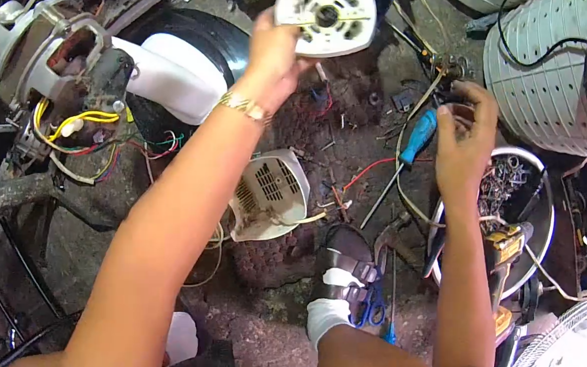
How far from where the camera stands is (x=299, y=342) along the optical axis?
2.024 feet

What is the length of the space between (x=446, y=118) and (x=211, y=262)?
1.598 feet

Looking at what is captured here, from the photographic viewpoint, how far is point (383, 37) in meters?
0.515

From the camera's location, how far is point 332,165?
0.548m

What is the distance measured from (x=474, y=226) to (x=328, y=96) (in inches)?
13.12

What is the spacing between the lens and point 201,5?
52.3cm

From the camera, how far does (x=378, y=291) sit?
577 millimetres

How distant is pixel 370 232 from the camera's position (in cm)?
54.7

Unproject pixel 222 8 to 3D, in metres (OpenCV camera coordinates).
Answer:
(-0.131, -0.343, 0.524)

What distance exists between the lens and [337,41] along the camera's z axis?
33.3 cm

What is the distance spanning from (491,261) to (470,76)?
0.302 m

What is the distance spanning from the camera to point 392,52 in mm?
517

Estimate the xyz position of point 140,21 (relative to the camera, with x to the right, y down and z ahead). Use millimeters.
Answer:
(-326, -359, 547)

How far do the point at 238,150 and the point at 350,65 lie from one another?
343 mm

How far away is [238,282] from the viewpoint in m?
0.598

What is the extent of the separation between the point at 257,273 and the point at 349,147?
29.8 cm

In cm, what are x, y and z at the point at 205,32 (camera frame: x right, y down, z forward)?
(-15.3, -27.5, 49.7)
